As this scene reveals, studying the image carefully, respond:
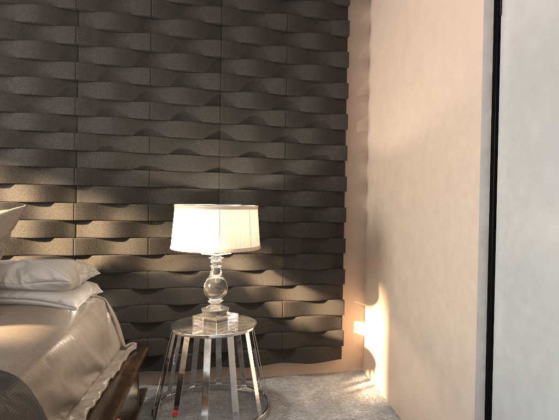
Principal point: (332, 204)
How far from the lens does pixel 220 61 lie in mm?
2939

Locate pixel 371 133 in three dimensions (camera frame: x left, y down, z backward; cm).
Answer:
(-26, -46, -312)

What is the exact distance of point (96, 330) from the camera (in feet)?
7.61

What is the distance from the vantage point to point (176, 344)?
2.64m

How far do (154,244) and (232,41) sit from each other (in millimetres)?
1300

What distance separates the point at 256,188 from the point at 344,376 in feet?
4.39

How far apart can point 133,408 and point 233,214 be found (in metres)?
1.15

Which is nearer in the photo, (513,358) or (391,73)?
(513,358)

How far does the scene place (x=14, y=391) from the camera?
1.44 m

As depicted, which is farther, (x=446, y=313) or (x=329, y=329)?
(x=329, y=329)

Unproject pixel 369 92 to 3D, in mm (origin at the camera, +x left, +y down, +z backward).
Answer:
(-249, -746, -3172)

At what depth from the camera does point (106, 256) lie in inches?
109

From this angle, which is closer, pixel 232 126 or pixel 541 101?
pixel 541 101

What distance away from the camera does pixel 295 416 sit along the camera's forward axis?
2533mm

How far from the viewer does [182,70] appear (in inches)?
113

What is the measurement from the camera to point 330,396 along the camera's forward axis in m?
2.79

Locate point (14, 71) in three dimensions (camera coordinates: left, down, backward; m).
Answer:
(1.76, -0.74, -2.65)

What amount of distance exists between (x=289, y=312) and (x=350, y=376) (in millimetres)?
591

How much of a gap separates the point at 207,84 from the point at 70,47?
0.78 m

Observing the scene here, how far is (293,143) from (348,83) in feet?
1.71

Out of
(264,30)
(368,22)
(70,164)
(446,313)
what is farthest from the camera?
(368,22)

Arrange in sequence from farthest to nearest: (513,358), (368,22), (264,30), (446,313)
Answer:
(368,22) > (264,30) > (446,313) > (513,358)

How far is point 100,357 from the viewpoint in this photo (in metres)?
2.33
